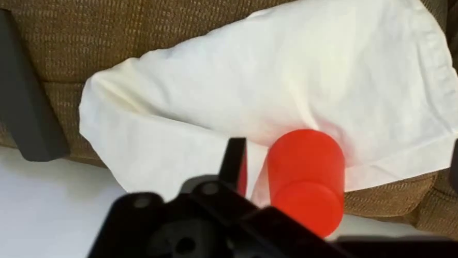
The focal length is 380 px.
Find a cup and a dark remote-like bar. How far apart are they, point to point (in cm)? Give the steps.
Cup: pixel (306, 162), depth ≈ 32.2 cm
Dark remote-like bar: pixel (9, 79), depth ≈ 34.4 cm
Offset across the image ≈ 27.7 cm
Depth offset = 34.4 - 32.2 = 2.2 cm
Distance = sqrt(offset across the image^2 + depth offset^2) = sqrt(27.7^2 + 2.2^2) = 27.8 cm
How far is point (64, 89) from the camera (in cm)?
37.1
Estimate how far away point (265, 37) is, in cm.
33.0
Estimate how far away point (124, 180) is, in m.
0.37
